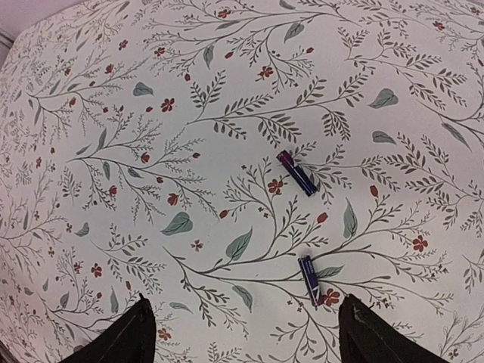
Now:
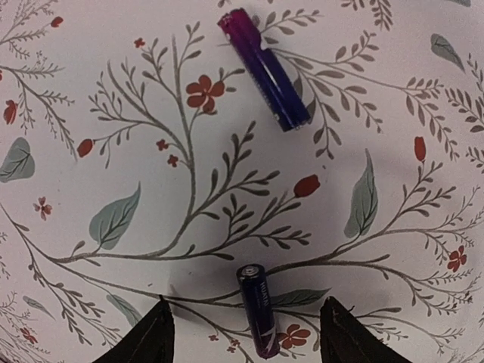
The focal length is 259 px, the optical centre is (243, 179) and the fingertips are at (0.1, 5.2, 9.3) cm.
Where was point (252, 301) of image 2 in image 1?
[305, 269]
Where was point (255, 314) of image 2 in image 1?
[308, 276]
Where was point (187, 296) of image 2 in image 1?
[275, 278]
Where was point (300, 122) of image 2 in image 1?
[313, 192]
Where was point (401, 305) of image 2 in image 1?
[390, 274]
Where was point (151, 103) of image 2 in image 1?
[253, 193]
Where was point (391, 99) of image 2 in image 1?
[354, 172]
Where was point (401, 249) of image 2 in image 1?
[377, 241]
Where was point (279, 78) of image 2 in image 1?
[303, 176]
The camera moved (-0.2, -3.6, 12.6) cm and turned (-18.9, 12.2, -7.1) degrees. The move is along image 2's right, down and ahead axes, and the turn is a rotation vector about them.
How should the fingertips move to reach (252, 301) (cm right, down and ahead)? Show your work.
Match in image 1: (305, 269)
Lens distortion: large, but it mostly cancels out here
Corrected for the turn = (305, 269) rotated by (18.9, -12.2, 7.1) degrees = (241, 182)
Shift in y = 182 - 301 = -119 px
Pixels from centre = 182 - 179 = 3 px
Depth = (focal length × move down - pixels from centre × move ahead) / shift = (259 × (-3.6) - 3 × 12.6) / (-119) = (-932.4 - 37.8) / (-119) = -970.2 / (-119) = 8.2 cm
Right of the camera ≈ 0.3 cm
Down from the camera ≈ 4.1 cm
From the fingertips = (right, down, depth) - fingertips = (0.3, 4.1, 8.2) - (0.1, 5.2, 9.3) = (0.2, -1.1, -1.1) cm
Between the fingers? maybe
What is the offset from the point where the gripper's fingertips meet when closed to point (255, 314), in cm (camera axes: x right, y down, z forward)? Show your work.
Match in image 1: (308, 276)
Lens distortion: large, but it mostly cancels out here
Corrected for the turn = (308, 276) rotated by (18.9, -12.2, 7.1) degrees = (243, 188)
Shift in y = 188 - 314 = -126 px
Pixels from centre = 188 - 179 = 9 px
Depth = (focal length × move down - pixels from centre × move ahead) / shift = (259 × (-3.6) - 9 × 12.6) / (-126) = (-932.4 - 113.4) / (-126) = -1045.8 / (-126) = 8.3 cm
Right of the camera ≈ 0.5 cm
Down from the camera ≈ 4.7 cm
From the fingertips = (right, down, depth) - fingertips = (0.5, 4.7, 8.3) - (0.1, 5.2, 9.3) = (0.4, -0.5, -1.0) cm
Between the fingers? yes
